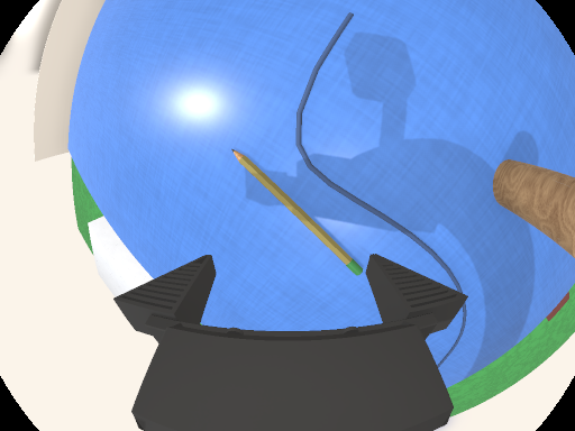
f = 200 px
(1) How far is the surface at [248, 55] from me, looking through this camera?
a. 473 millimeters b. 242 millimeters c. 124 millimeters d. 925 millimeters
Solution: c. 124 millimeters
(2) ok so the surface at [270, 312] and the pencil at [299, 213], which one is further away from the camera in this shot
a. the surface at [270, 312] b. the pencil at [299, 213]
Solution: a. the surface at [270, 312]
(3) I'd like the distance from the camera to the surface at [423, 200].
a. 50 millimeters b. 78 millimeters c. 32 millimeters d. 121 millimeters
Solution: d. 121 millimeters
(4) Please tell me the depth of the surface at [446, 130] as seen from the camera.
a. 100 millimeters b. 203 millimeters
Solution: a. 100 millimeters
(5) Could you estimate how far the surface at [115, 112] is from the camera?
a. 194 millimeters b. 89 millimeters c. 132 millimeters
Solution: a. 194 millimeters
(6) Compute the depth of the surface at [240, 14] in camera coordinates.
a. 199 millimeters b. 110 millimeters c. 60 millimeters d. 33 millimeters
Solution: b. 110 millimeters
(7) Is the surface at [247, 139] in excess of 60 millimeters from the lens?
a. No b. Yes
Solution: b. Yes
